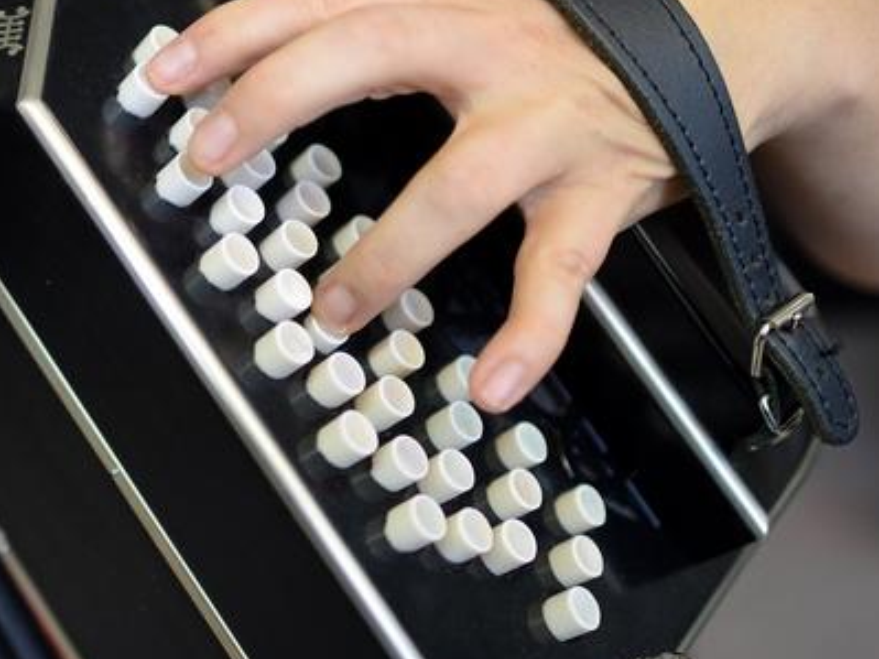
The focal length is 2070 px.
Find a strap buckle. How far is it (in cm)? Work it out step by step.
Pixel: (756, 360)
Opposite edges: (769, 430), (787, 300)
Size in the image = sqrt((787 - 769)^2 + (430 - 300)^2) = 131 px
True size: about 3.2 cm
Distance from the camera = focal length * true size / size in the image = 2070 * 3.2 / 131 = 50.6 cm
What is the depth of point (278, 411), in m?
0.483
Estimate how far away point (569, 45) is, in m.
0.493
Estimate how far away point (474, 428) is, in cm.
50.5
